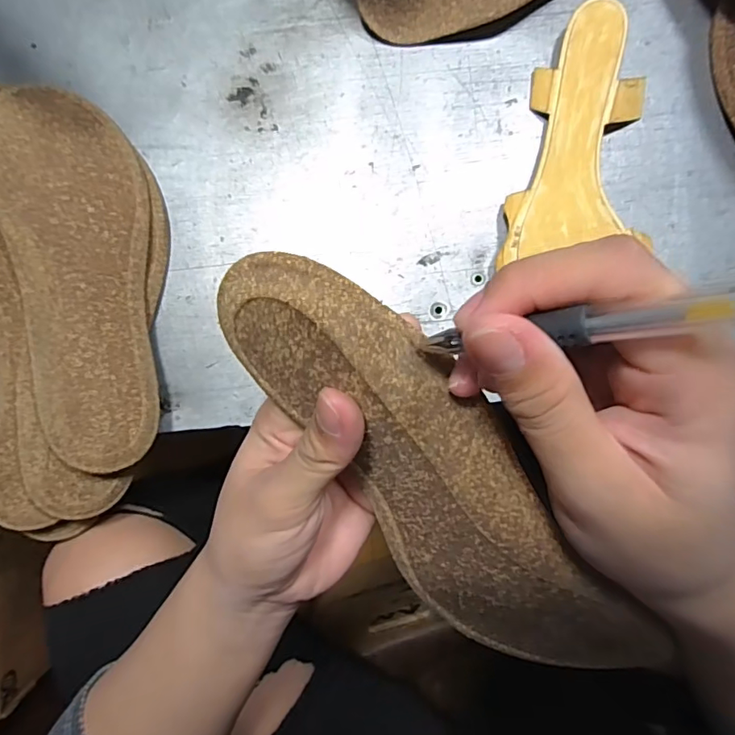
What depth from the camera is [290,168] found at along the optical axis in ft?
1.154

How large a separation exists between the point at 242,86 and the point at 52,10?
0.142 meters

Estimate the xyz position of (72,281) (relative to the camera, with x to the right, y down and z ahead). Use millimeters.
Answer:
(-177, -52, 312)

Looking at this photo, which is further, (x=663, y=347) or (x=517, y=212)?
(x=517, y=212)

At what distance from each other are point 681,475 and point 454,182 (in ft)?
0.877

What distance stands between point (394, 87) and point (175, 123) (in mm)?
150

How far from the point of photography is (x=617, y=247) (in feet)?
0.398

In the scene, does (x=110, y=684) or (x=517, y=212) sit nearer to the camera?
(x=110, y=684)

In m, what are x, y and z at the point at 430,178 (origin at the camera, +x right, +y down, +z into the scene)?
(0.042, -0.127, 0.349)

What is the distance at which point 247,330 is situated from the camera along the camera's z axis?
172 mm

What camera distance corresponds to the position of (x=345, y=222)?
34.8cm

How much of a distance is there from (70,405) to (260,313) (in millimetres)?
196

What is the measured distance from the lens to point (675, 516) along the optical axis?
13.3cm

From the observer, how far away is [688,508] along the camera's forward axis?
0.432ft

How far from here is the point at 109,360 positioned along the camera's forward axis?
316mm

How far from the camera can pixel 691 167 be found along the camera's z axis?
34.8 centimetres

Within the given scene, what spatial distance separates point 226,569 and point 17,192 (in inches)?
10.16

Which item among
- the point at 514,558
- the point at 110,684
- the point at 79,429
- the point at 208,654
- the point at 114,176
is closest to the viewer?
the point at 514,558

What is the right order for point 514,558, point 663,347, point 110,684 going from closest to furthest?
1. point 663,347
2. point 514,558
3. point 110,684

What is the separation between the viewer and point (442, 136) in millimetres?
349

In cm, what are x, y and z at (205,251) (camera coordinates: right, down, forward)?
(-11.0, -7.9, 35.1)

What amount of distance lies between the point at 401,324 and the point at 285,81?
0.271 m

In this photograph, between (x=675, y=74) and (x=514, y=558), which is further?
(x=675, y=74)
